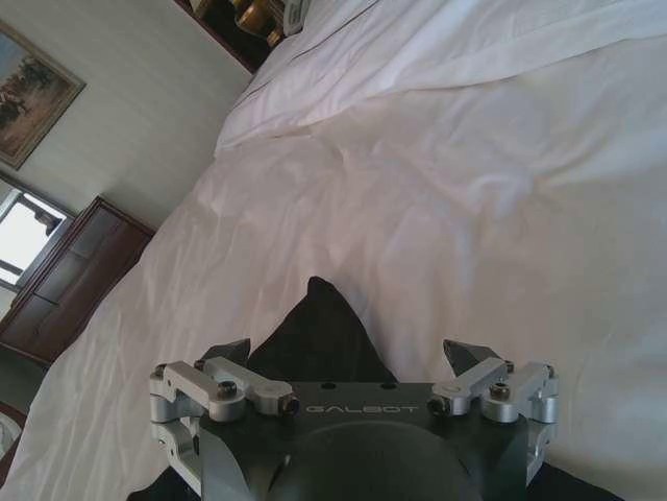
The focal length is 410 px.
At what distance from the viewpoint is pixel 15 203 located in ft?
9.517

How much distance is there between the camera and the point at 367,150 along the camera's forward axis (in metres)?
0.524

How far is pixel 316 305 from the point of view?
0.420 m

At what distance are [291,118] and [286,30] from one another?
131.8 centimetres

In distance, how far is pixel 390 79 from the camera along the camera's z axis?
0.564m

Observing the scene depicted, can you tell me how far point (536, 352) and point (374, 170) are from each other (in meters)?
0.297

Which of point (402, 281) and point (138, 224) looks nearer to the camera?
point (402, 281)

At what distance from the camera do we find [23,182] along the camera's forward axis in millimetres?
2913

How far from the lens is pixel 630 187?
0.838ft

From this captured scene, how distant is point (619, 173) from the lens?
0.266 m

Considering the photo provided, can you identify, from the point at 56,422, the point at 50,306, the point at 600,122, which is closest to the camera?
the point at 600,122

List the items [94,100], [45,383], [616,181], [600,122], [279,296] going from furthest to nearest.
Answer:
[94,100] > [45,383] > [279,296] > [600,122] > [616,181]

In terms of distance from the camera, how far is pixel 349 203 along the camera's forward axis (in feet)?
1.597

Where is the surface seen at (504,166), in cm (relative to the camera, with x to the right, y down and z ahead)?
(15.2, -7.6, 35.0)

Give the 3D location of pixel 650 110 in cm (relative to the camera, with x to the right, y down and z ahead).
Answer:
(21.5, -9.6, 26.9)

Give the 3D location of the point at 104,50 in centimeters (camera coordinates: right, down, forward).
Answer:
(-165.8, -151.1, 300.2)

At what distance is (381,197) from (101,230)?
2.807 meters

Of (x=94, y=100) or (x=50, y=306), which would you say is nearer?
(x=50, y=306)

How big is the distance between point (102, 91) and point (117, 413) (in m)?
3.111

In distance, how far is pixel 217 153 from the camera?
5.375 feet

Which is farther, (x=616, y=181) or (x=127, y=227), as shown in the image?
(x=127, y=227)

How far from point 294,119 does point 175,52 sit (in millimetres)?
2841

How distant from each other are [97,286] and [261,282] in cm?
266.9
